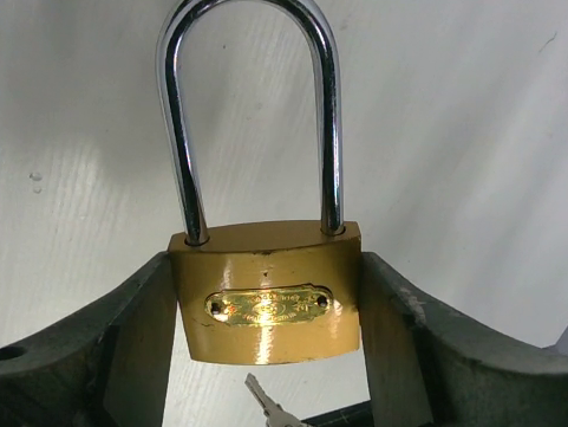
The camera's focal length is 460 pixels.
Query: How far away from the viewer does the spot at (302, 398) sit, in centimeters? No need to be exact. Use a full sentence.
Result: Along the camera's viewing axis, the spot at (302, 398) is 34 cm out.
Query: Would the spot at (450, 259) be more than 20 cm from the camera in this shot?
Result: Yes
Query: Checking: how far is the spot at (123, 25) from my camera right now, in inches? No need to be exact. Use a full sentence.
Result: The camera sees the spot at (123, 25) at a depth of 6 in.
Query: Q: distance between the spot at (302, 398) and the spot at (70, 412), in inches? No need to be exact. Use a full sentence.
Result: The spot at (302, 398) and the spot at (70, 412) sit about 12 in from each other.
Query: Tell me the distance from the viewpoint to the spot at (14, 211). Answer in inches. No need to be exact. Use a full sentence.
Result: In this image, the depth of the spot at (14, 211) is roughly 7 in.
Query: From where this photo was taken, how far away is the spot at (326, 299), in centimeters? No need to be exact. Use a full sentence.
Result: The depth of the spot at (326, 299) is 13 cm.
